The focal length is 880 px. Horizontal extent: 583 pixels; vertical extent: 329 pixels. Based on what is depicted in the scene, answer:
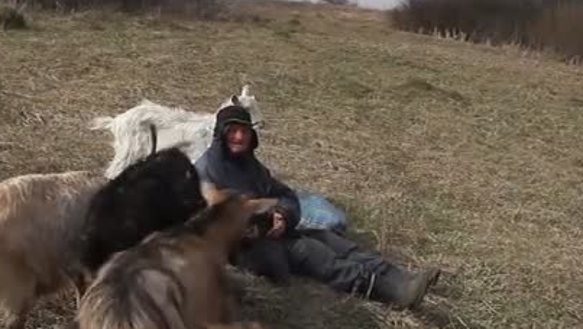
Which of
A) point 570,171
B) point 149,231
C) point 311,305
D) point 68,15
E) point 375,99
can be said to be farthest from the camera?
point 68,15

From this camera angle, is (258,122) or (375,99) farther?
(375,99)

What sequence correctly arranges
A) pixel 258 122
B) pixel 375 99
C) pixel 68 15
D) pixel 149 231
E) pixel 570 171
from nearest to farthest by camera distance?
pixel 149 231
pixel 258 122
pixel 570 171
pixel 375 99
pixel 68 15

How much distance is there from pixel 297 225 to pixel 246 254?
47cm

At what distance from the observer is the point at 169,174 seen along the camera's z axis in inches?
177

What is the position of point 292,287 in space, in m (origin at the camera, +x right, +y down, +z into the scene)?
(0.01, 0.72, 5.17)

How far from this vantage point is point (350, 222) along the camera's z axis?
6503mm

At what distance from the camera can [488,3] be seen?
28271mm

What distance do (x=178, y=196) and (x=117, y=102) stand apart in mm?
5194

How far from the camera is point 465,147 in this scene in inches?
385

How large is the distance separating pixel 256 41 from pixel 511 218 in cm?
959

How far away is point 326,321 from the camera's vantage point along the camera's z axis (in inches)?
192

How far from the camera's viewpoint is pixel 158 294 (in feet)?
10.8

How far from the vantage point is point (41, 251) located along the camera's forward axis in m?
4.00

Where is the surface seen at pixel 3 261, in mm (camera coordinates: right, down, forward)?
(-1286, 433, 3884)

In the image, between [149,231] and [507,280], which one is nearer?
[149,231]

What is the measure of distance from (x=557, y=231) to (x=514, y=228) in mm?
369

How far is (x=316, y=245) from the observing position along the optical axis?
17.4 ft

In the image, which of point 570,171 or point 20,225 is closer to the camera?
point 20,225

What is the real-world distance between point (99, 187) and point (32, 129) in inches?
139

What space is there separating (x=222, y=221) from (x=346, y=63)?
35.5 ft

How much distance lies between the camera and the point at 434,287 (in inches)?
222

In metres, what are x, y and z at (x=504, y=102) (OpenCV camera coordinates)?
(3.07, -0.90, 13.00)
